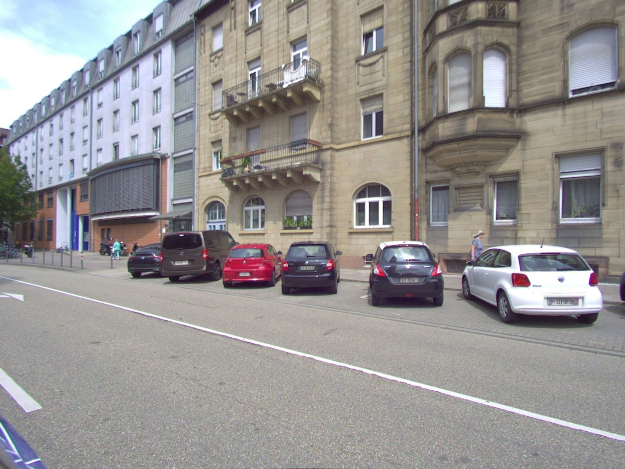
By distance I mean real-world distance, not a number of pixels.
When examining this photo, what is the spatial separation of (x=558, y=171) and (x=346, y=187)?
799cm

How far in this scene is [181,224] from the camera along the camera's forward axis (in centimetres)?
2835

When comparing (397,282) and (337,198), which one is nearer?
(397,282)

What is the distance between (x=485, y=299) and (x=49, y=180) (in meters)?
51.8

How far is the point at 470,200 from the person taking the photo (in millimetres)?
13920

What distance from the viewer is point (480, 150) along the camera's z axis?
1283 centimetres

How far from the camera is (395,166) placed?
1569 cm

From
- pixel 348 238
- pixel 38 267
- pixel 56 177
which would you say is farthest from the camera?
pixel 56 177

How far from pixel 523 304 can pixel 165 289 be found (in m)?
10.7

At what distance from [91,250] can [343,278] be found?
3147 cm

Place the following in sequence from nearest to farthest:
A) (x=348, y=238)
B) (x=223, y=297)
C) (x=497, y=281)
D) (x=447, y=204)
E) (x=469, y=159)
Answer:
(x=497, y=281) → (x=223, y=297) → (x=469, y=159) → (x=447, y=204) → (x=348, y=238)

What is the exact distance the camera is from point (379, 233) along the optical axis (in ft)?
53.0

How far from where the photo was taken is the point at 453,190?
14187mm

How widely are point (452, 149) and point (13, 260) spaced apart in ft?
112

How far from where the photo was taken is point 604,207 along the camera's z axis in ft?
37.4

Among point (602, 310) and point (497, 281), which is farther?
point (497, 281)

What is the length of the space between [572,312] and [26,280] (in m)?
19.0

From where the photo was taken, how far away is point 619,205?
11045 mm

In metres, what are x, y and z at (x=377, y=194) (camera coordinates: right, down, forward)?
(2.85, -1.71, 17.06)

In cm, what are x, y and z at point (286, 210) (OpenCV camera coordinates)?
(-127, -117, 1942)

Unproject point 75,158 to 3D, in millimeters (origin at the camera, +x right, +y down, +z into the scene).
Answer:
(-24451, -7593, 40144)

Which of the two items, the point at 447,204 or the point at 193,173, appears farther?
the point at 193,173

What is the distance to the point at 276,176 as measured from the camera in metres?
18.5
